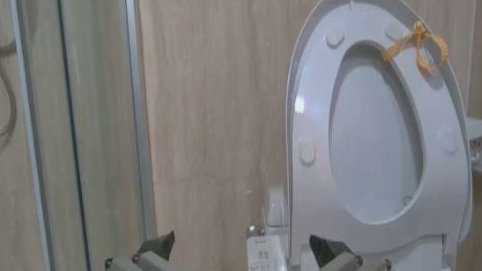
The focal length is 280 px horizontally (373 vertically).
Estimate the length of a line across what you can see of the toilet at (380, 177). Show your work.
Actual span ≈ 37.7 cm
Opposite edges: (287, 190), (469, 165)
Span in pixels = √((469 - 287)² + (190 - 165)²) = 184 px
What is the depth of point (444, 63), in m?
0.587
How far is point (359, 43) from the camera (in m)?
0.628
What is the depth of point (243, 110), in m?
0.934
